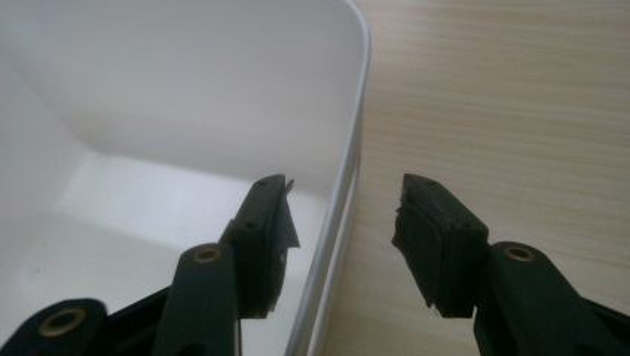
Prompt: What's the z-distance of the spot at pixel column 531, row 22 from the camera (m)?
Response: That's 0.287 meters.

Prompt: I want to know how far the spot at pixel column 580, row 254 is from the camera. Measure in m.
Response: 0.206 meters, roughly.

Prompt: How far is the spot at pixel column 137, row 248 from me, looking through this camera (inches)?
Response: Maybe 9.3 inches.

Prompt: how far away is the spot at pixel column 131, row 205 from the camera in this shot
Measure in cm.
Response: Around 25.2 centimeters.

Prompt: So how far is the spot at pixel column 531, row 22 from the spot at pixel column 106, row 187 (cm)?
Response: Approximately 39.3 centimeters.

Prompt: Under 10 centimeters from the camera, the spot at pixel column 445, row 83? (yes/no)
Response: No

